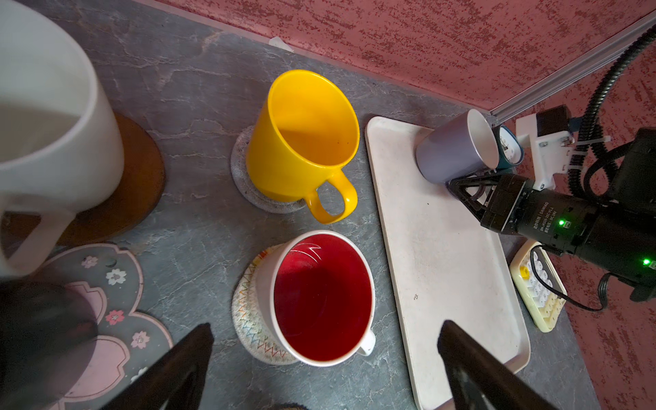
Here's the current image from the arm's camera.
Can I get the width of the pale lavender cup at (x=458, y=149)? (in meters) It's about 0.078 m across.
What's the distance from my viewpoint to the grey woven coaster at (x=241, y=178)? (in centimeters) About 24.2 cm.
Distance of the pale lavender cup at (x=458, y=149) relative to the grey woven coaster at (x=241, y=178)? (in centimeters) It comes to 29.4 cm.
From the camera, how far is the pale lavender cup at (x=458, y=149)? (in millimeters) 328 mm or so.
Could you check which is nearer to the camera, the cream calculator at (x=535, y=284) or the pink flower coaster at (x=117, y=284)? Looks like the pink flower coaster.
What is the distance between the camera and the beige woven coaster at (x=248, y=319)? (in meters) Maybe 0.209 m.
